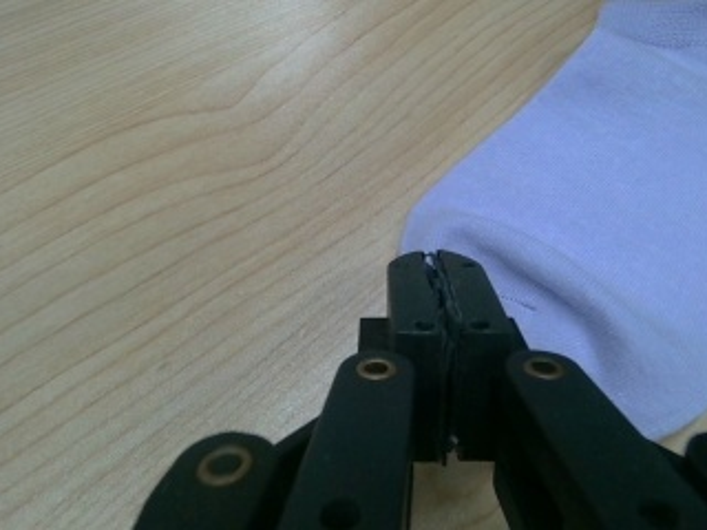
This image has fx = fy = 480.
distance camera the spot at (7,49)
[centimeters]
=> 16.4cm
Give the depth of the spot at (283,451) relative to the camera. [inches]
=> 2.5in
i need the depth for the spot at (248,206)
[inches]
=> 5.2in
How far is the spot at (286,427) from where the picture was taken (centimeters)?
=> 10.5cm
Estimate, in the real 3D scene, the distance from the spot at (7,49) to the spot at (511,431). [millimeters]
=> 192mm
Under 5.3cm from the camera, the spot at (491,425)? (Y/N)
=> N
